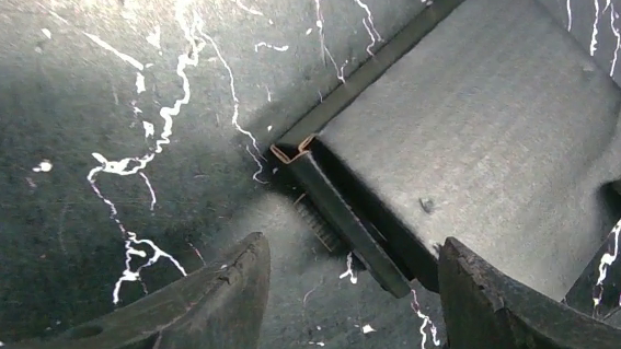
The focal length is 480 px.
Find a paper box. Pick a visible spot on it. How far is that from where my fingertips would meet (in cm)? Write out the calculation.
Where the fingertips would meet: pixel (351, 239), depth ≈ 14.9 cm
Paper box: pixel (484, 135), depth ≈ 18.5 cm
Ahead = object depth − fingertip depth = 18.5 − 14.9 = 3.6 cm
Right of the fingertips ≈ 5.1 cm
Down from the fingertips ≈ -3.6 cm
Total distance = √(ahead² + right² + down²) = √(3.6² + 5.1² + (-3.6)²) = 7.2 cm
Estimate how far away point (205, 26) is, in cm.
16.0
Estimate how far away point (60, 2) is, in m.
0.137
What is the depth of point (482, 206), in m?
0.180
